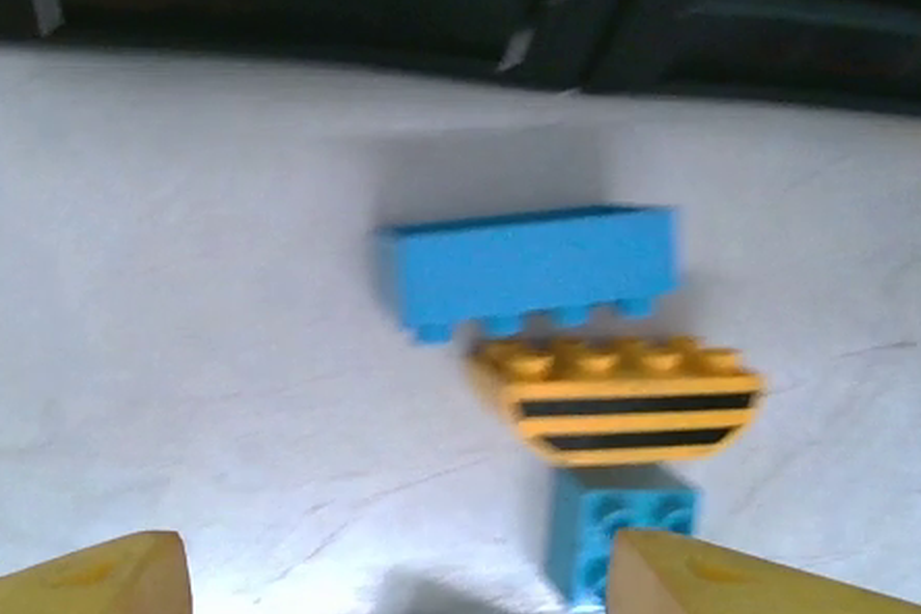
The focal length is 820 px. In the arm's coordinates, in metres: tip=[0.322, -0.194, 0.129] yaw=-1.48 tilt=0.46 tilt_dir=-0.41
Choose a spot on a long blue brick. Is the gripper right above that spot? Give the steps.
Long blue brick: at (527, 270)
Where the gripper would land: (292, 389)
Gap right in the image ≈ 0.048 m
Gap up in the image ≈ 0.030 m
Image right, in the arm's axes = (cos(yaw), sin(yaw)) = (cos(-1.48), sin(-1.48)) = (0.091, -0.996)
Image up, in the arm's axes = (-sin(yaw), cos(yaw)) = (0.996, 0.091)
Move = gap right · image right + gap up · image up = 0.048 · (0.091, -0.996) + 0.030 · (0.996, 0.091) = (0.034, -0.045) m
New position = tip + move = (0.322, -0.194) + (0.034, -0.045) = (0.356, -0.239) m
Length of the move = √(0.034² + (-0.045)²) = 0.056 m
Lined up (within 0.02 m)? 0.056 ≥ 0.02, so no
